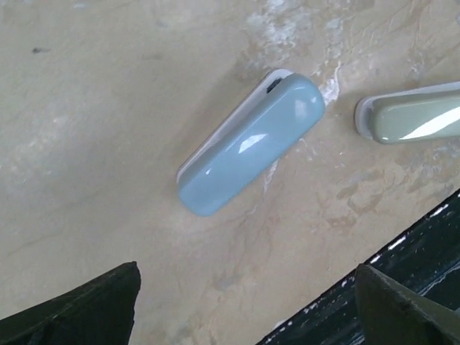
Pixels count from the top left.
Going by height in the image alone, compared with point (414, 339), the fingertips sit higher.
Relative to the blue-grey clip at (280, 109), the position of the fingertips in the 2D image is lower.
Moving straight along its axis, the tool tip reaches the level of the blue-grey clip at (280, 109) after 3.6 in.
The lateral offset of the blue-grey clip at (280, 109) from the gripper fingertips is 0.6 in right.
